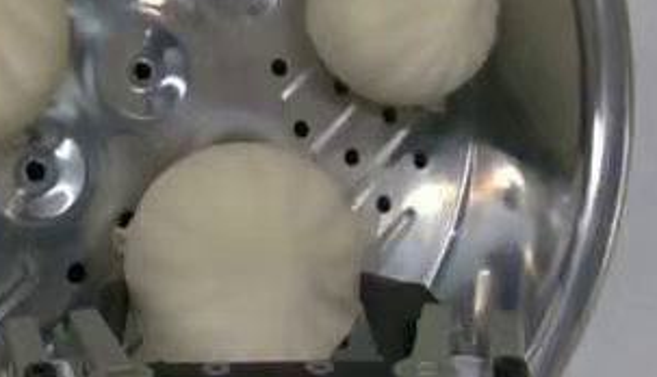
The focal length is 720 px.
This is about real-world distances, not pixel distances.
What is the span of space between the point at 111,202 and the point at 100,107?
0.109 feet

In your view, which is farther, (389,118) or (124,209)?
(389,118)

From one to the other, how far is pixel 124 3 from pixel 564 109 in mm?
160

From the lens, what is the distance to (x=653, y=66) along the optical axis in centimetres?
46.9

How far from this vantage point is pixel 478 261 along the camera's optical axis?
279 millimetres

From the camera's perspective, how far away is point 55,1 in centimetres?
20.4

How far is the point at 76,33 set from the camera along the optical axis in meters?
0.234

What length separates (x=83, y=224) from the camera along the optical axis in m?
0.235

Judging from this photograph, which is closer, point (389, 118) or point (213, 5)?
point (213, 5)

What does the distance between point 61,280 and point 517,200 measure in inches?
6.51

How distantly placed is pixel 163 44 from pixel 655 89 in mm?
336

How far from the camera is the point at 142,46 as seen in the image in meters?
0.243

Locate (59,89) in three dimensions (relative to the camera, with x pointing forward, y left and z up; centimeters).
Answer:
(23.1, 9.2, 3.3)

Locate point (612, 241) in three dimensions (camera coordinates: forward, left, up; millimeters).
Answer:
(250, -91, -17)

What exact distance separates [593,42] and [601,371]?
280mm

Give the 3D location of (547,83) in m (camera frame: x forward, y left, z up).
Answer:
(0.271, -0.078, 0.038)

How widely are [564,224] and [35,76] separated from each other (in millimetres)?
179

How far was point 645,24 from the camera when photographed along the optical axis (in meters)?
0.478

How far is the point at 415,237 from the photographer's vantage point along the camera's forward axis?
28.5cm

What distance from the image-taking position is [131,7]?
0.793ft
